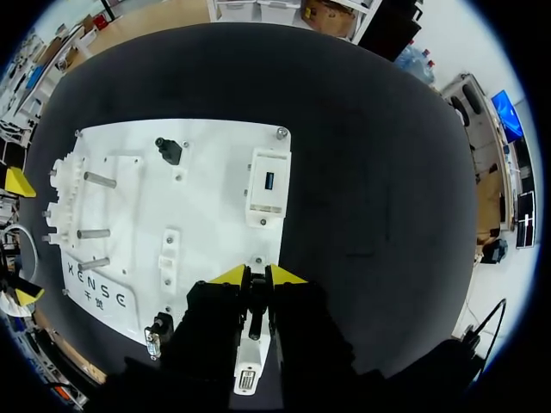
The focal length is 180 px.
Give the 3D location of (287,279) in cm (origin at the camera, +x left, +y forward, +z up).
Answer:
(-1.1, 8.6, -3.9)

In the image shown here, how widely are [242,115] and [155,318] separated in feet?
0.665

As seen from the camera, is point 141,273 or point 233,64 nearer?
point 141,273

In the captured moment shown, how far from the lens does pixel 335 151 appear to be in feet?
0.528

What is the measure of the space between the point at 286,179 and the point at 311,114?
0.288 ft

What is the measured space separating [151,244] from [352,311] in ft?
0.662

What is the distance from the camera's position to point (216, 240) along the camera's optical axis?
139mm

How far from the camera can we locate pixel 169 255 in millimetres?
135

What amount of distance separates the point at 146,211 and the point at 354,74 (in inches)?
11.26

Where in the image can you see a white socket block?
(247, 365)

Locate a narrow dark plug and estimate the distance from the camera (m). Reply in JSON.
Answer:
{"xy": [256, 303], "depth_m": 0.082}

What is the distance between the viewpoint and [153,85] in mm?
160

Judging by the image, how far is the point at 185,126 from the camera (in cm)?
14.9

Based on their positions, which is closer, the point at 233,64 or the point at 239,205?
the point at 239,205

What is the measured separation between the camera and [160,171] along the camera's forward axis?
0.469 ft

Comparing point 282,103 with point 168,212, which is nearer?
point 168,212

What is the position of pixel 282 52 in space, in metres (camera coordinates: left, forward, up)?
(-0.021, 0.173, 0.189)

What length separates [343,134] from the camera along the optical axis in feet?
0.534

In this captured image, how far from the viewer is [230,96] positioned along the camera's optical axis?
0.528 ft
